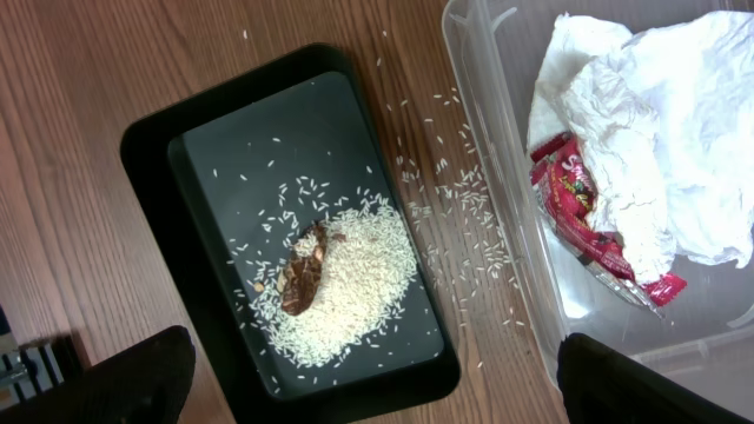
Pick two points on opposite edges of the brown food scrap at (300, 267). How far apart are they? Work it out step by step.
Physical span ≈ 2.7 cm
Opposite edges: (288, 264), (321, 274)
Span in the image = √((321 - 288)² + (274 - 264)²) = 34 px
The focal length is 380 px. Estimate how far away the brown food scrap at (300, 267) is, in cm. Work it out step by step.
Depth = focal length · physical span / span in the image = 380 · 2.7 / 34 = 30.2 cm
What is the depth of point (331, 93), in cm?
29.2
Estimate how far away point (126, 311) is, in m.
0.34
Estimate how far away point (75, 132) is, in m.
0.32
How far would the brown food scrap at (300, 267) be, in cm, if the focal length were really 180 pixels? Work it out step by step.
Depth = focal length · physical span / span in the image = 180 · 2.7 / 34 = 14.3 cm
